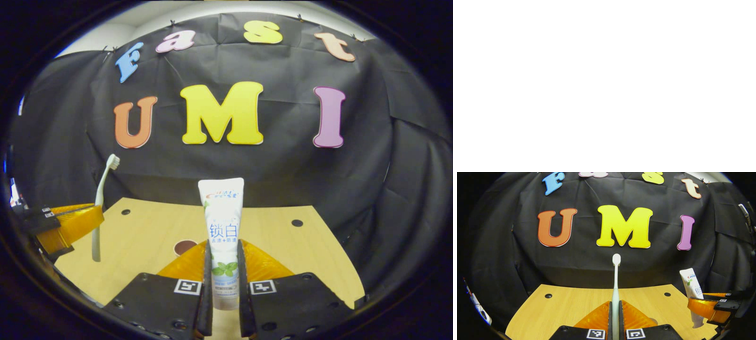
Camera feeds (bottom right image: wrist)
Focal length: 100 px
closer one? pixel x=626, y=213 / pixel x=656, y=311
I'd say pixel x=656, y=311.
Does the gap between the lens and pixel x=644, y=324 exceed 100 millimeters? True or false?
False
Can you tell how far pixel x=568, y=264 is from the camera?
The depth is 619 millimeters.
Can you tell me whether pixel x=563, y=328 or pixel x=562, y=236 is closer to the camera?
Pixel x=563, y=328.
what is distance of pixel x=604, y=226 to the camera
About 593 millimeters.
